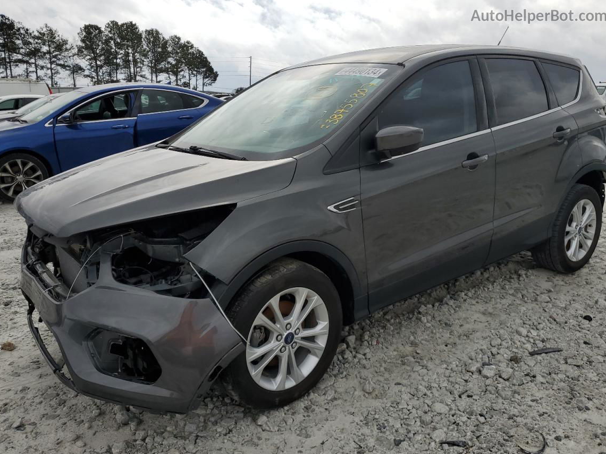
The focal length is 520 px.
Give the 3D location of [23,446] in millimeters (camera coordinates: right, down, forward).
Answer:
(-1294, 1015, 2407)

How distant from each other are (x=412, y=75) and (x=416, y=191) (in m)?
0.68

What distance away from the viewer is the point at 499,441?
2403 millimetres

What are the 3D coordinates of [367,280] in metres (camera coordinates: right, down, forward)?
(0.35, 0.29, 2.81)

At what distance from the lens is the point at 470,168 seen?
3190mm

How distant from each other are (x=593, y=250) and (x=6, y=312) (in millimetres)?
4632

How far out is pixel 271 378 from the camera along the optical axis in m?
2.56

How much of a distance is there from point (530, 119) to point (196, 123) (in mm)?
2364

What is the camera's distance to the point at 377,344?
3.27 m

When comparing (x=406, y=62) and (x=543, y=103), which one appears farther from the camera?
(x=543, y=103)

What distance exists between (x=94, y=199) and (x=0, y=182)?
213 inches

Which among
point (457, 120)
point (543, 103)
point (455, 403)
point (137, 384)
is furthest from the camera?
point (543, 103)

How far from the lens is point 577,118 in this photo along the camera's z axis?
3976 mm

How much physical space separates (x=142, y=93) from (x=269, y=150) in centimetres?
548

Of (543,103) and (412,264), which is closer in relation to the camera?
(412,264)

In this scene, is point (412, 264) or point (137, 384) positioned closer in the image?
point (137, 384)

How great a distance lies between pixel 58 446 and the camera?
240 centimetres

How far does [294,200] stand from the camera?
2487mm

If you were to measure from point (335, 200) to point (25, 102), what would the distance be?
48.5 ft

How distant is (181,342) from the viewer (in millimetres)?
2146

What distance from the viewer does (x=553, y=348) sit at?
3.21 metres

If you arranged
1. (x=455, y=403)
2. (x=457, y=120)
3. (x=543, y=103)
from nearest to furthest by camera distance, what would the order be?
(x=455, y=403)
(x=457, y=120)
(x=543, y=103)

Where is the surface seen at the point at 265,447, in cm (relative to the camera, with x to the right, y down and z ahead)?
(-17, 103, 241)
